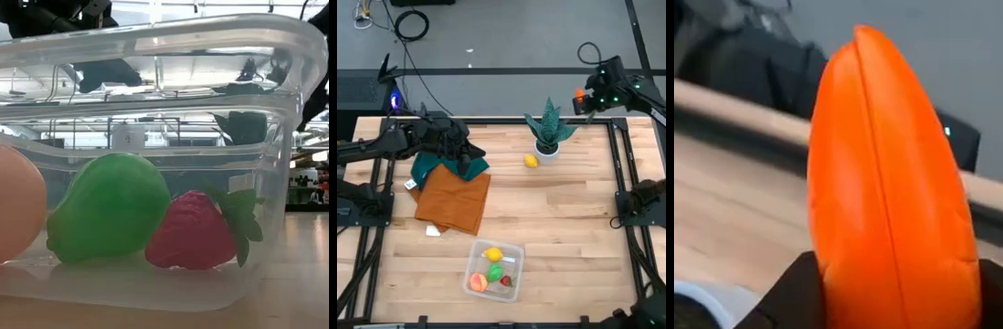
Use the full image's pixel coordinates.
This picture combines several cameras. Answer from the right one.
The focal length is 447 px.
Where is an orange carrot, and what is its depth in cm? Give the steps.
Pixel: (891, 199)
Opposite edges: (813, 248), (971, 228)
Span in pixels = √((971 - 813)² + (248 - 228)²) = 159 px
Real span ≈ 3.3 cm
Distance from the camera = focal length · real span / span in pixels = 447 · 3.3 / 159 = 9.3 cm
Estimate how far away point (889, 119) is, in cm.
9.1
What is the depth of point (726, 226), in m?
0.336
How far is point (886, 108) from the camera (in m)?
0.092
